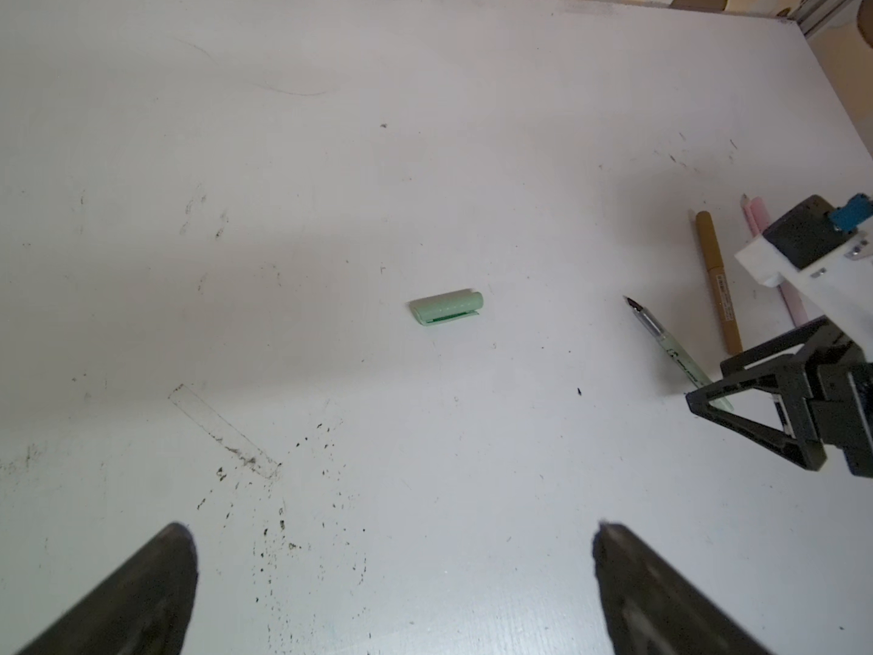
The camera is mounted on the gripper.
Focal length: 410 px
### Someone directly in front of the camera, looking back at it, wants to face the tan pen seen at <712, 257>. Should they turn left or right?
left

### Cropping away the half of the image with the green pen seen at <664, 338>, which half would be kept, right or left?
left

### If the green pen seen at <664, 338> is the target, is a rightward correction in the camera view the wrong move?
no

